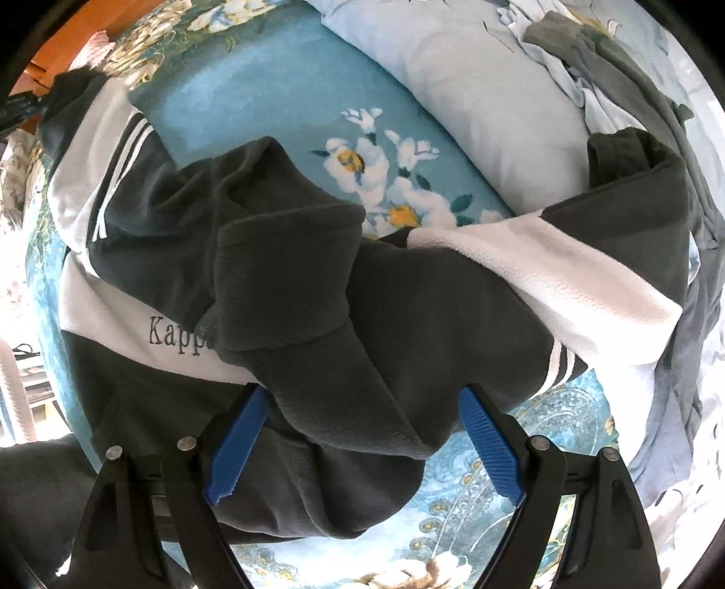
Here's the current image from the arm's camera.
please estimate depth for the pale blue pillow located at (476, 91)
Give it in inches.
Approx. 6.1 inches.
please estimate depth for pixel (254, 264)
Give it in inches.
Approx. 4.2 inches.
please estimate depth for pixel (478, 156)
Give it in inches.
Approx. 7.1 inches.
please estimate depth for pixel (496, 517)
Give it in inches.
Approx. 7.4 inches.
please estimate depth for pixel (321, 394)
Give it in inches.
Approx. 4.4 inches.
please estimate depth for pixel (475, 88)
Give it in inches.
Approx. 6.0 inches.
